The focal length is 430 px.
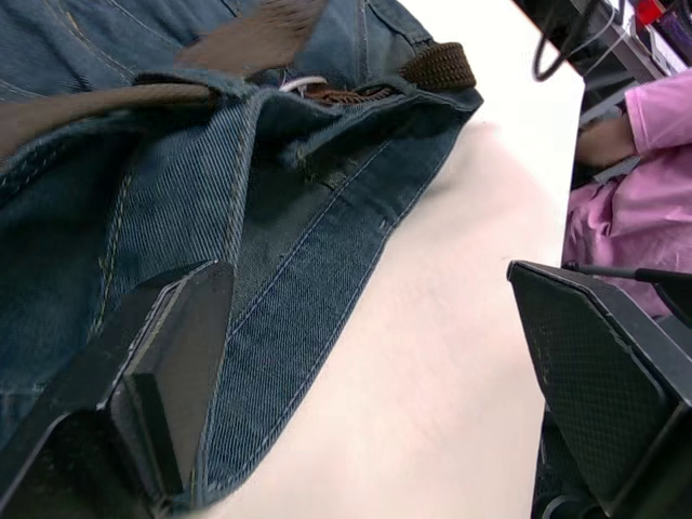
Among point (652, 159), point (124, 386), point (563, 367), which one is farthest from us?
point (652, 159)

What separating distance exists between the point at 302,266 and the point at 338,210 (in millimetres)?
43

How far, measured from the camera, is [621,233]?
850 millimetres

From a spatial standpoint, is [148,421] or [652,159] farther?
[652,159]

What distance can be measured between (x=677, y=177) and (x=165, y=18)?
3.105 ft

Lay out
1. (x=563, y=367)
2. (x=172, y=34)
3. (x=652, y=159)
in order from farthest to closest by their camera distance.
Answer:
(x=652, y=159), (x=172, y=34), (x=563, y=367)

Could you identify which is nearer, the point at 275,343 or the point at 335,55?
the point at 275,343

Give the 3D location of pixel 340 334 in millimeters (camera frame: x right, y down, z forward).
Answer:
(-2, 33, 187)

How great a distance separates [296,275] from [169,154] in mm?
79

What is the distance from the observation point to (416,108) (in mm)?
259

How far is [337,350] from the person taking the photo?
0.18 m

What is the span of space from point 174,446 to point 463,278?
8.24 inches

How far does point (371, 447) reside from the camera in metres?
0.18

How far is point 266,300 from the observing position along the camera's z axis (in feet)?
0.57

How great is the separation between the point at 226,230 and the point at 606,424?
0.09 metres

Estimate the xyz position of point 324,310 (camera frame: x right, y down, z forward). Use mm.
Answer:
(-9, 23, 187)

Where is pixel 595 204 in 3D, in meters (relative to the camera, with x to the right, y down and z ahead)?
(0.523, -0.111, 0.881)

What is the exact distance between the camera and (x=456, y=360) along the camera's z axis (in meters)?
0.22

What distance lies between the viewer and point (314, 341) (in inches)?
6.97

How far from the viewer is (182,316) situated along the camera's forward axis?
69 mm

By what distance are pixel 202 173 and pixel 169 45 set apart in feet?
0.39

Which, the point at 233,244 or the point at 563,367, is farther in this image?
the point at 233,244

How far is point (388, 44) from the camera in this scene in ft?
1.04
